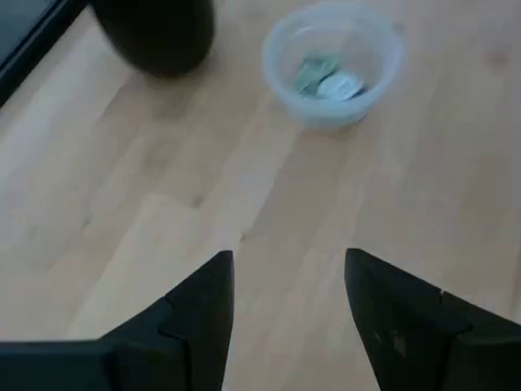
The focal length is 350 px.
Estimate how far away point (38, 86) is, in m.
0.372
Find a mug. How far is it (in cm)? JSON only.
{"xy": [154, 32], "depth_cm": 28.2}
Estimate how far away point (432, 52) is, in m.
0.327
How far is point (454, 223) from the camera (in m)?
0.261
